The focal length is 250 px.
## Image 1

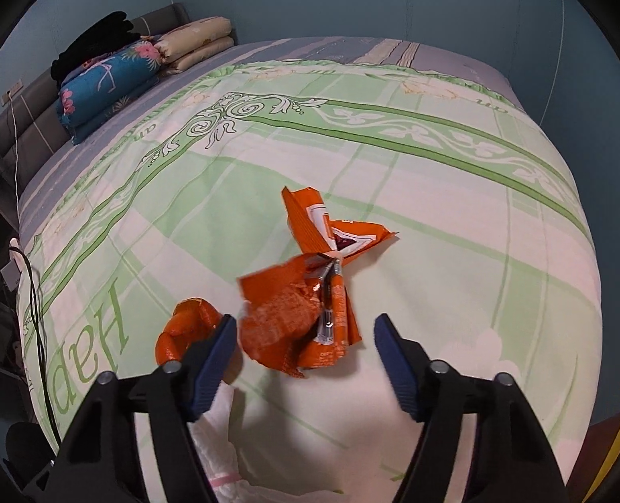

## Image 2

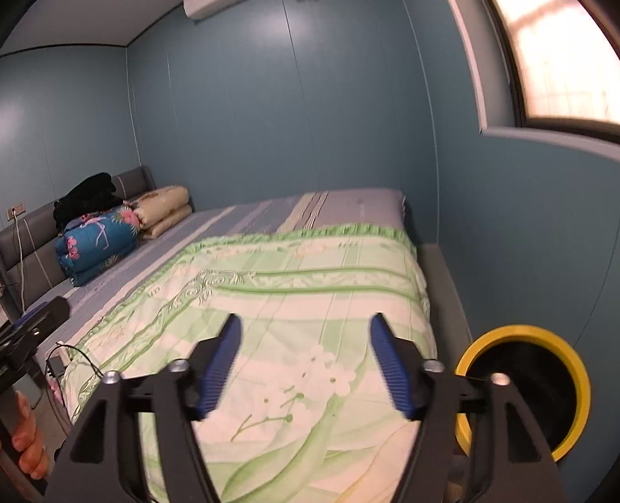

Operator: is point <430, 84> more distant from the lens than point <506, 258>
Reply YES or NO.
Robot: YES
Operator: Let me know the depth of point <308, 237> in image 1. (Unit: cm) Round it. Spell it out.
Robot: fifteen centimetres
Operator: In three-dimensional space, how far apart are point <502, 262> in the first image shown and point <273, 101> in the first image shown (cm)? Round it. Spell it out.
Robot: forty-one centimetres
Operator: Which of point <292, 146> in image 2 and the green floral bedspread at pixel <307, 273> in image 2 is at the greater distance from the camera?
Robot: point <292, 146> in image 2
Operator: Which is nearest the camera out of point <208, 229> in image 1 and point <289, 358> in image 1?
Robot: point <289, 358> in image 1
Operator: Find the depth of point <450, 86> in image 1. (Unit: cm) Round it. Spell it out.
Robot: thirty-four centimetres
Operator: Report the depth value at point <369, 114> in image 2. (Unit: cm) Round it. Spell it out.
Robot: one hundred forty-five centimetres
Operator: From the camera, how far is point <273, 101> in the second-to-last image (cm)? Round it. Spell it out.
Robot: thirty-seven centimetres
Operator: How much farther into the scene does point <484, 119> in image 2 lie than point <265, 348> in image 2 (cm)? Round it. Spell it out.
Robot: sixteen centimetres
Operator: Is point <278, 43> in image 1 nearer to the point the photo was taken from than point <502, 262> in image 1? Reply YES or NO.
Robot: NO
